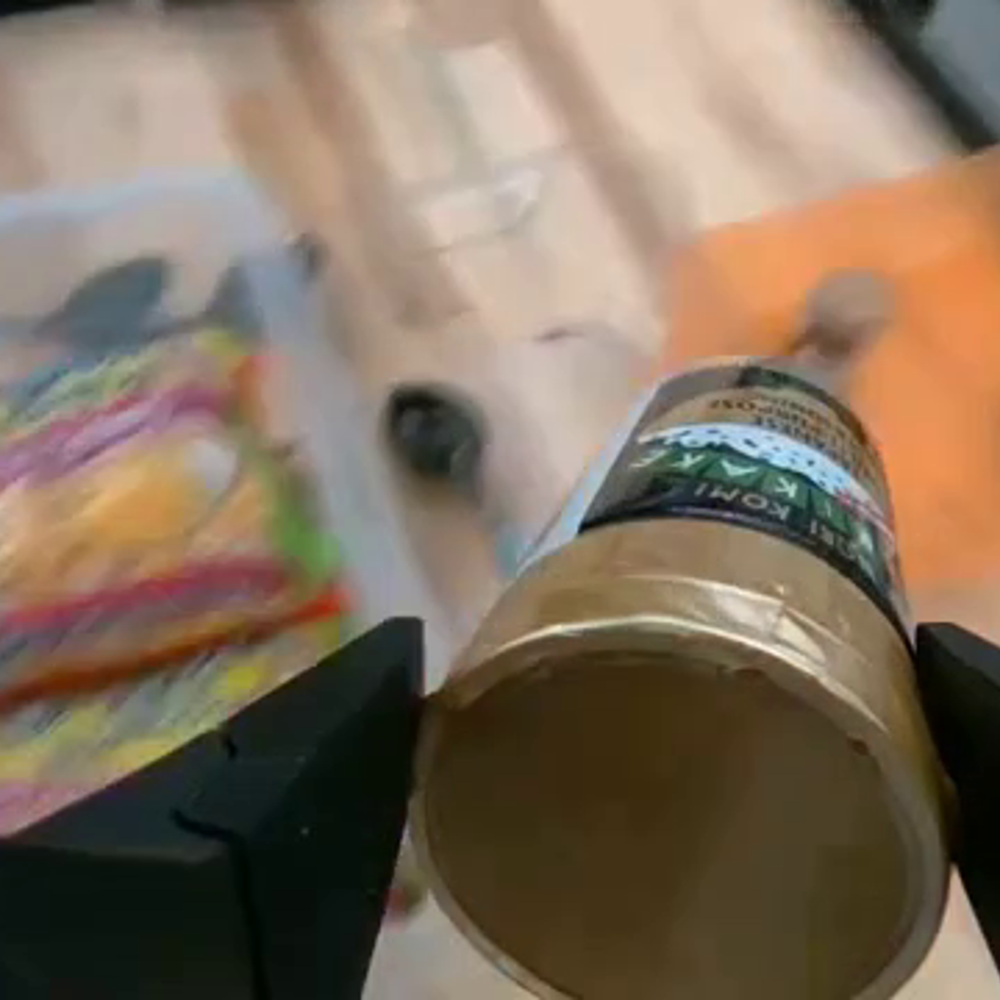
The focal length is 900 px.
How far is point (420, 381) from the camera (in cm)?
43.6
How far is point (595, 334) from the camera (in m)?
0.465
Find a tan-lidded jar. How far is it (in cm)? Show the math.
Position in the image: (679, 823)
Edges: (451, 680), (912, 680)
Span in pixels = 912 − 451 = 461 px
Real span ≈ 4.8 cm
Depth = focal length × real span / span in pixels = 900 × 4.8 / 461 = 9.4 cm
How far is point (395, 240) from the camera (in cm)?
48.0
